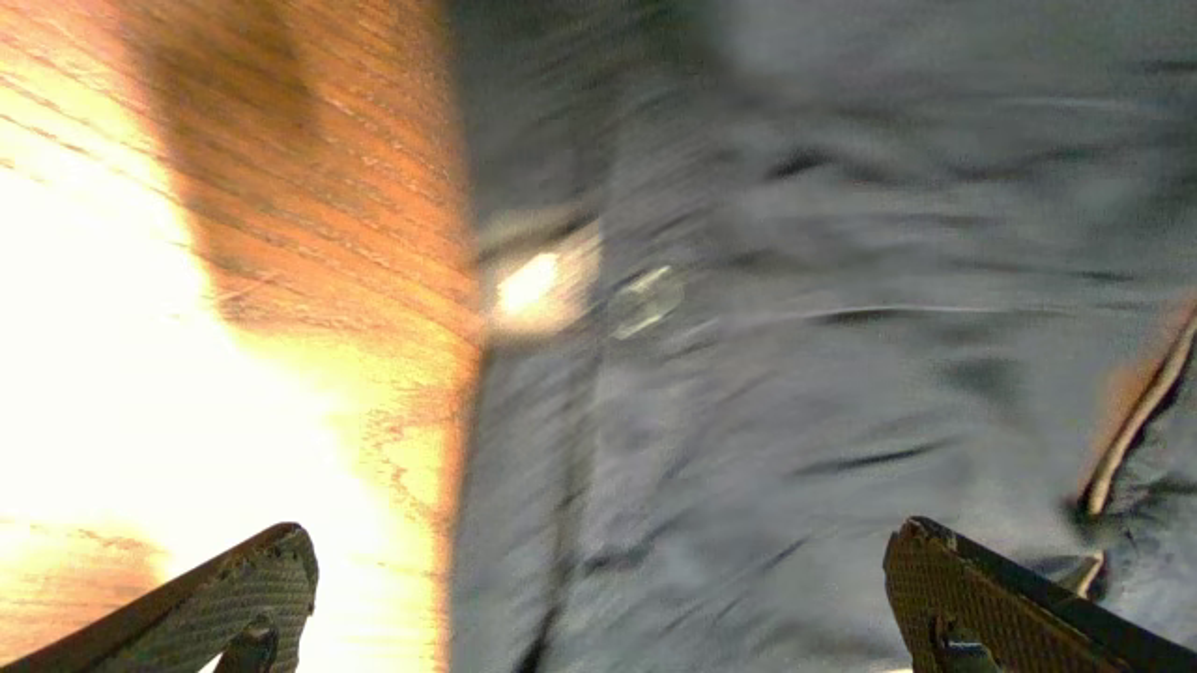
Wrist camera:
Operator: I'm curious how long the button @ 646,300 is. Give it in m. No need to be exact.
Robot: 0.03 m.
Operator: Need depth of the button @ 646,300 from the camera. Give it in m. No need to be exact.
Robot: 0.22 m.
